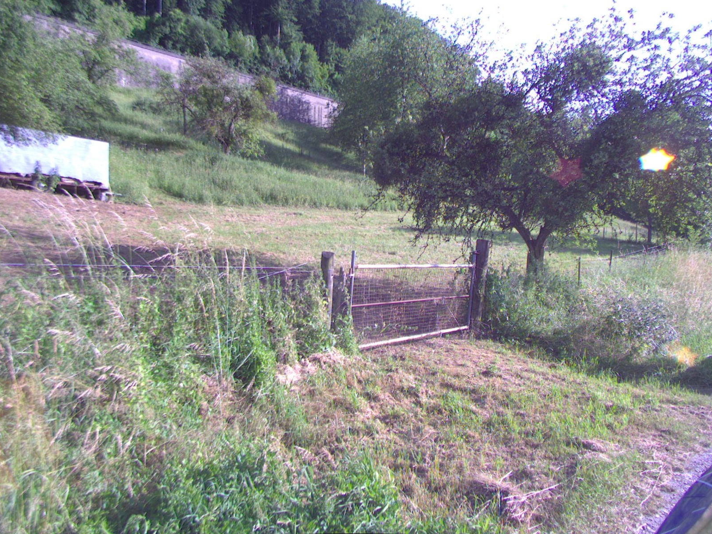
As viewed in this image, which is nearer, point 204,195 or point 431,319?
point 431,319

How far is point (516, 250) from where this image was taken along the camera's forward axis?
21262 mm

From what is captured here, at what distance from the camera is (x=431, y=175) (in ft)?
42.8

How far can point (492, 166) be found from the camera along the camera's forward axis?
36.3 feet

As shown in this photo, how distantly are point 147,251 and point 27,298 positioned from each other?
5.83 m

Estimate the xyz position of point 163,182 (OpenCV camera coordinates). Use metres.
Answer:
(-10.88, -4.61, 24.94)

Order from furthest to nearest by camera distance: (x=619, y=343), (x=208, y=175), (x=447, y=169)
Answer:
(x=208, y=175)
(x=447, y=169)
(x=619, y=343)

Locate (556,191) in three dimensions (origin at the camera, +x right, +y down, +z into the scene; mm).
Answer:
(4252, -1549, 9324)

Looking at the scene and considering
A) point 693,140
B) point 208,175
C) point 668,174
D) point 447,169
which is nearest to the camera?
point 693,140

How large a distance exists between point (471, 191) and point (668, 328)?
15.8ft

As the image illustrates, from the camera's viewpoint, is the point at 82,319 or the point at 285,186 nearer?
the point at 82,319

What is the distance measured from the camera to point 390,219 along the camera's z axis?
2832 centimetres

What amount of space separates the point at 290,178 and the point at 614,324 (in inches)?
1072

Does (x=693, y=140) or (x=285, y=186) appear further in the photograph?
(x=285, y=186)

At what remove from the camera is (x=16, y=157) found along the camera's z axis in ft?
57.5

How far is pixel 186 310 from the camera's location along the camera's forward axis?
169 inches

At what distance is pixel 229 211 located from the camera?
23.1m

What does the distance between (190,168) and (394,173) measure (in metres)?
19.7

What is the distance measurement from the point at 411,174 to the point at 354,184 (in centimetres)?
2385

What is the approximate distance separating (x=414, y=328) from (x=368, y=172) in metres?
5.36

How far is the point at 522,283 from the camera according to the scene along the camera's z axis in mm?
9045

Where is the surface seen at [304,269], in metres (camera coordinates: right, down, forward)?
(-1.53, 0.06, 13.01)

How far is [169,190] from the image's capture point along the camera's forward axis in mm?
24896
